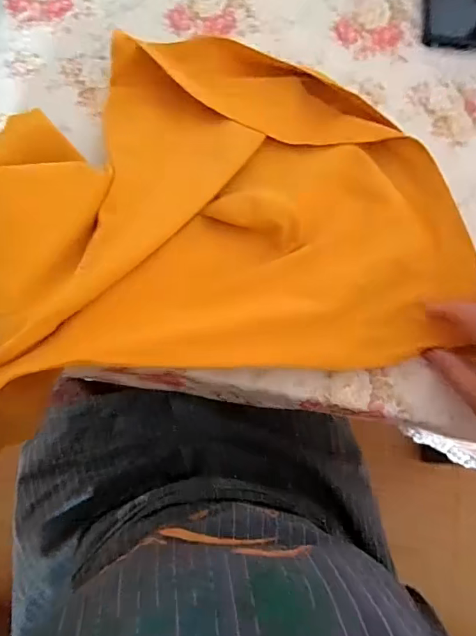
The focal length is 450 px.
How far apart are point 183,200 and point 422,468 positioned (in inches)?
38.72

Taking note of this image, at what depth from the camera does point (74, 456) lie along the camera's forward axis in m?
0.58

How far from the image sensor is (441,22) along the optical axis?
50.1 centimetres

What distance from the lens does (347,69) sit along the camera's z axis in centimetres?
48.8

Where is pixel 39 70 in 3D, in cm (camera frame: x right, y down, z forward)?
(-21.2, -26.2, 46.4)

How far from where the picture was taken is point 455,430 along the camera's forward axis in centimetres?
39.7

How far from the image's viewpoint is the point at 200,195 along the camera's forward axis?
40.2cm

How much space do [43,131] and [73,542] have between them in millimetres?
437

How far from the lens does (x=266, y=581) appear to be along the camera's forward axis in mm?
275

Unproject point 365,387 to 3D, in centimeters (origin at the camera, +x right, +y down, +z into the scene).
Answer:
(11.1, 6.1, 40.4)

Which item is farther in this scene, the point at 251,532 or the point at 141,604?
the point at 251,532

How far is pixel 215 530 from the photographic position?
13.58 inches

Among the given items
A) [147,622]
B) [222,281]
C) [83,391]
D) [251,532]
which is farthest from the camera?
[83,391]

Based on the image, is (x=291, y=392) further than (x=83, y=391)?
No

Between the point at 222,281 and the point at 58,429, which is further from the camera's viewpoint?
the point at 58,429

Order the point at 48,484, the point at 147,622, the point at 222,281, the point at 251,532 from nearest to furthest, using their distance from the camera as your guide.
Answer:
the point at 147,622 → the point at 251,532 → the point at 222,281 → the point at 48,484

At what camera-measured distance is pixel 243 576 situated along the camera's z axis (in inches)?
11.00

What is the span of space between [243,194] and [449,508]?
980mm

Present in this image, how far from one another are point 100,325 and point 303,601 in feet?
0.71

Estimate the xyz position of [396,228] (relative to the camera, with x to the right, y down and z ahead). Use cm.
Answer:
(14.4, -8.2, 42.6)

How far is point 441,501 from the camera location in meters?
1.08

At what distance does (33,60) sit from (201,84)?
0.19 metres

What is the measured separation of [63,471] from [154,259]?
1.148 feet
